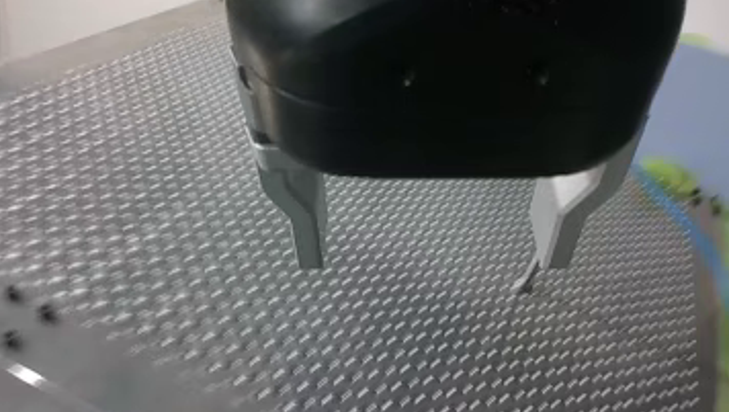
<question>What depth would a depth sensor at the camera report for pixel x=418, y=367?</question>
<answer>It's 48.4 cm away.</answer>
<question>Taking pixel x=213, y=359 as the reference, how far behind it is pixel x=625, y=402 in depth?</question>
<answer>Around 7.0 cm deeper.</answer>
<question>How far does pixel x=29, y=115 lie from the point of view of this shot?</question>
<answer>The depth is 61.9 cm.</answer>
<question>how far is it pixel x=662, y=269 to pixel x=29, y=115</question>
<answer>Roughly 68.3 cm in a straight line.</answer>
<question>Report the depth value at pixel x=711, y=269.</question>
<answer>Roughly 72.0 cm from the viewpoint.</answer>
<question>Guess how far pixel x=662, y=269 is from the lens.</question>
<answer>69.2 cm.</answer>
<question>Is pixel x=457, y=228 less than 130 cm away from where the picture was taken?</question>
<answer>yes</answer>
<question>How far off is pixel x=625, y=402 from pixel x=457, y=228?</question>
<answer>Roughly 23.4 cm.</answer>
